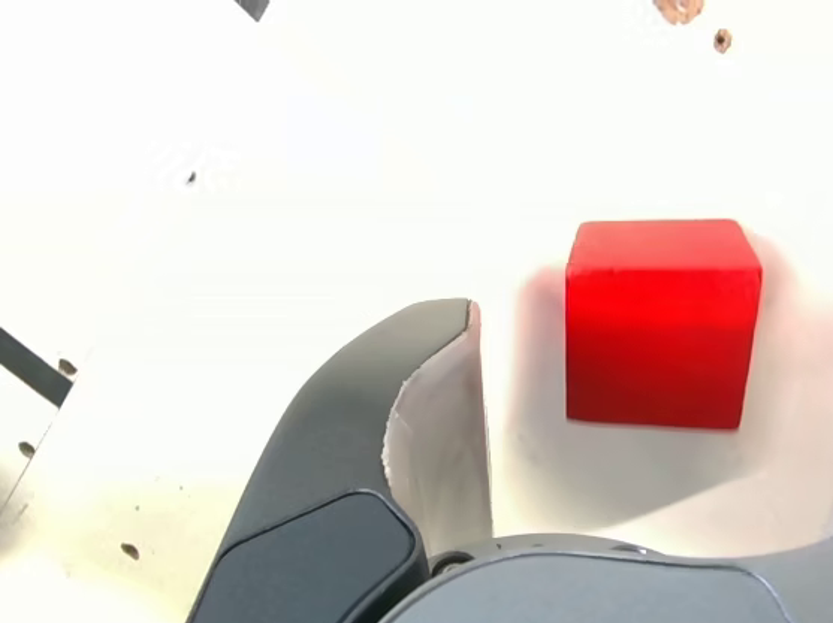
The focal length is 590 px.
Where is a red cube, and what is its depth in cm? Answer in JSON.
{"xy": [663, 295], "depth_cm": 11.3}
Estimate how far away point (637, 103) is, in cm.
14.0
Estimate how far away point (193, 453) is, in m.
0.239
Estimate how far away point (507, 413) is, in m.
0.191
